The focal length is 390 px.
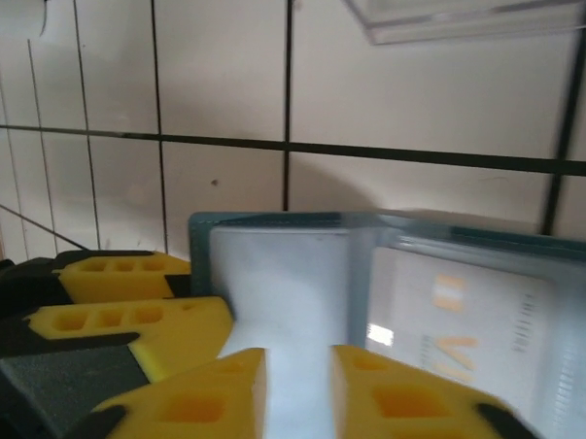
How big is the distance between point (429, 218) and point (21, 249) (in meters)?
0.50

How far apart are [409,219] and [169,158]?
149 mm

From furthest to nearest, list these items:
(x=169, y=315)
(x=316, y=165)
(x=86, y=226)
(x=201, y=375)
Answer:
(x=86, y=226)
(x=316, y=165)
(x=169, y=315)
(x=201, y=375)

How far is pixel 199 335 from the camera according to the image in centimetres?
13.3

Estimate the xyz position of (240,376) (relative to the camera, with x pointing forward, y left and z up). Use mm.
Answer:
(74, 10, -31)

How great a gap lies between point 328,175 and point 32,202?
381 millimetres

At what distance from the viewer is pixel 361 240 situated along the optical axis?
5.46 inches

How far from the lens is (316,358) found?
0.14 m

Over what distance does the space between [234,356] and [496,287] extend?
7.8 centimetres

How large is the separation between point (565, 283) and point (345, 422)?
0.07 metres

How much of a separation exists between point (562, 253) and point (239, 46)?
150 millimetres

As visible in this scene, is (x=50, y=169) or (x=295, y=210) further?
(x=50, y=169)

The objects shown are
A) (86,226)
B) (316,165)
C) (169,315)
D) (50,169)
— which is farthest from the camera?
(50,169)

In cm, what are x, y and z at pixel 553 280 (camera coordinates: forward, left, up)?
(10.1, -6.9, -1.6)

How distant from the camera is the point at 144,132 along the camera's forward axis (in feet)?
0.78

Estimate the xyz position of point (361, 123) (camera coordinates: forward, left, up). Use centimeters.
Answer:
(14.2, -2.5, 3.5)

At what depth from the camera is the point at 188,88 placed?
204 mm

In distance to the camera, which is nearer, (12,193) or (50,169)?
(50,169)

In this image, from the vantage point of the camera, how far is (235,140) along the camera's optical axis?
0.19 metres

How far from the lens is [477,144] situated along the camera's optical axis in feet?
0.39

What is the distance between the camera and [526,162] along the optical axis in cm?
11.1

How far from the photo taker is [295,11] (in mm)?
152

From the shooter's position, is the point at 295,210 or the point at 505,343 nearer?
the point at 505,343
